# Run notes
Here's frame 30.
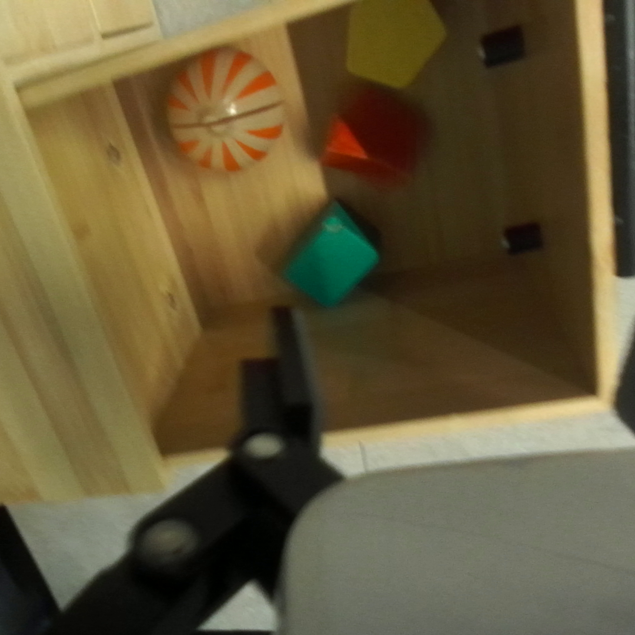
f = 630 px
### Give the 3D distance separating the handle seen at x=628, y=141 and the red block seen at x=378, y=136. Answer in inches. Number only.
4.2

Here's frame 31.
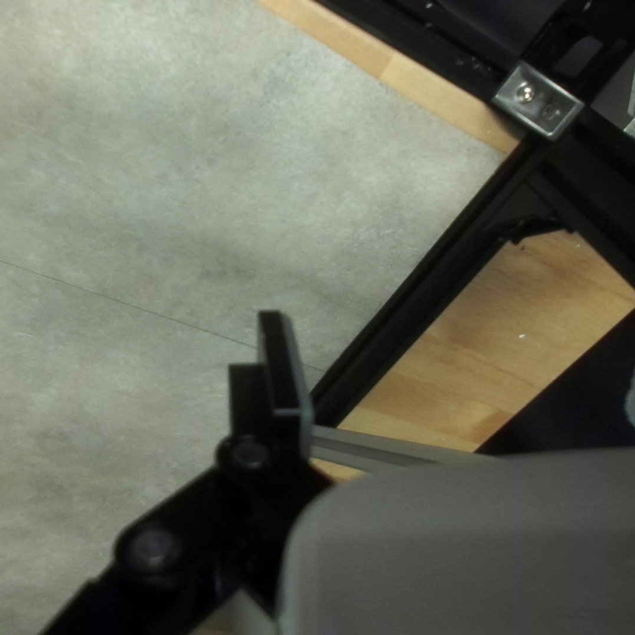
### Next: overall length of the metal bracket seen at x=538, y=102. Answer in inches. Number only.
1.4

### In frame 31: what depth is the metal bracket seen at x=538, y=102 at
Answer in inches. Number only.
11.6

